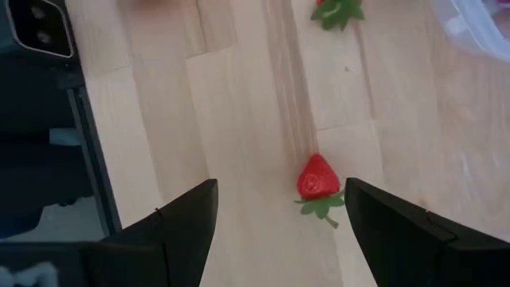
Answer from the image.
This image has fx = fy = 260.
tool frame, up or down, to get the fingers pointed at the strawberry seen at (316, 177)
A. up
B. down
B.
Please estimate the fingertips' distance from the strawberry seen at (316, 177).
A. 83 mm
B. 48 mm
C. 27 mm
A.
